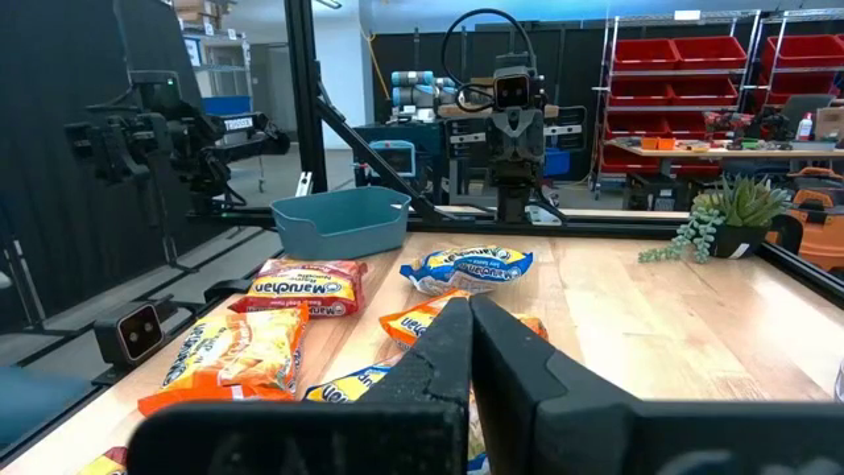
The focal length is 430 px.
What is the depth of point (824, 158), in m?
2.612
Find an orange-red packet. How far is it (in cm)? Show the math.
Pixel: (318, 283)
Edge pixels: (252, 285), (361, 290)
Size in the image = sqrt((361 - 252)^2 + (290 - 285)^2) = 109 px
Actual size ≈ 12.3 cm
Depth = focal length * actual size / size in the image = 430 * 12.3 / 109 = 48.5 cm
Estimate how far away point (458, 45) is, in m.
3.580
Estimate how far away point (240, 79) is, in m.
3.831
